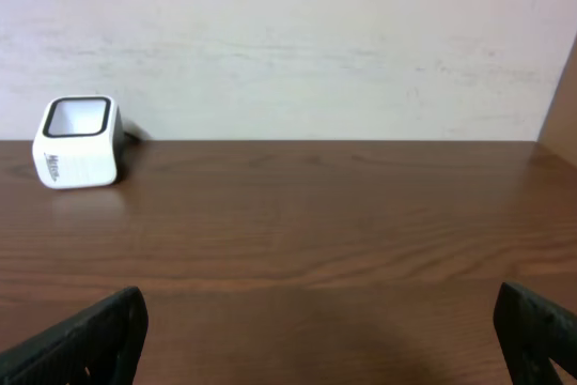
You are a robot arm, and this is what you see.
For alignment with the small white scanner, is a rightward move of the end effector required? -> no
